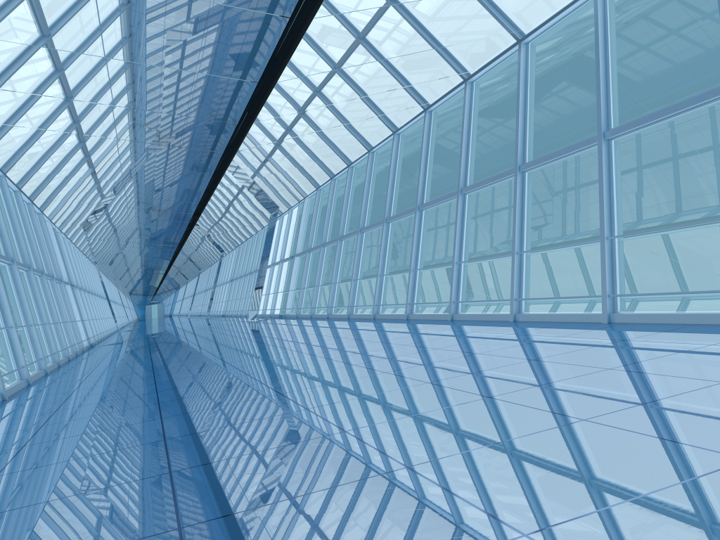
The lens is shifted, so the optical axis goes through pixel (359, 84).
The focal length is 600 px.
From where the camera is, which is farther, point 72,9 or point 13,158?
point 13,158

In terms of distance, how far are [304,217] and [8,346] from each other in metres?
21.2

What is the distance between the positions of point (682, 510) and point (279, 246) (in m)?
23.3

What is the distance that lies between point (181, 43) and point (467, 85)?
6869mm

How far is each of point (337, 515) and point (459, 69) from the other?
9.21 meters

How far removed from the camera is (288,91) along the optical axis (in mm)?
8703

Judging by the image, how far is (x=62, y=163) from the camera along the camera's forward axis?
12967mm

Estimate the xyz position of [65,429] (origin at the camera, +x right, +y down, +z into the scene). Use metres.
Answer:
(-2.52, 2.95, 5.09)

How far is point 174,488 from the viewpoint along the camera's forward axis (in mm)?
2950

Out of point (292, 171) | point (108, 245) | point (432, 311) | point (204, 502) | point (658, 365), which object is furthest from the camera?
point (432, 311)

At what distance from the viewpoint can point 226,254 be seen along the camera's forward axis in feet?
136

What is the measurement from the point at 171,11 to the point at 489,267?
34.2m

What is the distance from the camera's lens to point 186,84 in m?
8.21

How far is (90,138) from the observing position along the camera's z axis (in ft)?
36.1

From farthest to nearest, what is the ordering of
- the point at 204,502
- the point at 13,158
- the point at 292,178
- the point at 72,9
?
the point at 292,178
the point at 13,158
the point at 72,9
the point at 204,502

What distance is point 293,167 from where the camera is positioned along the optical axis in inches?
623

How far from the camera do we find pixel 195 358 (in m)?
10.2

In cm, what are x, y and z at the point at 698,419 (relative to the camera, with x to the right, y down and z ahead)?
(161, 159, 283)

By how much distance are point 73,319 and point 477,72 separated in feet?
50.7

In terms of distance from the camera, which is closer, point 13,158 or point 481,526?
point 481,526

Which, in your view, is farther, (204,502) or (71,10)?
(71,10)

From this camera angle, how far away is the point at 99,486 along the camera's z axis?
10.4ft

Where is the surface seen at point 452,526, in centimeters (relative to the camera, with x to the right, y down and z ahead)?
(32, 152, 205)
